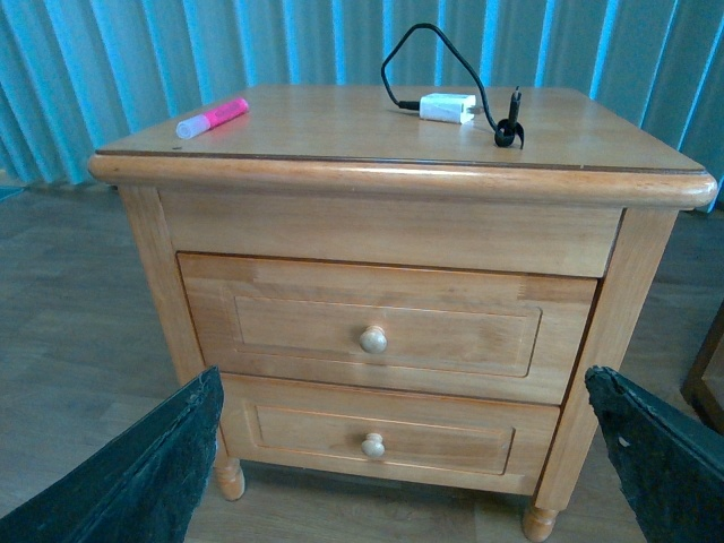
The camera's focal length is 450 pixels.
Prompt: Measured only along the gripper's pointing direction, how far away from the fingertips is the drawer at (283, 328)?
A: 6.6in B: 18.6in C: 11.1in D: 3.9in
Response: C

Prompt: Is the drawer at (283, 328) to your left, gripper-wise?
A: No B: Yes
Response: B

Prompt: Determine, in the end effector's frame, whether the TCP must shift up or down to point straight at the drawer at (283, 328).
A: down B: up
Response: A

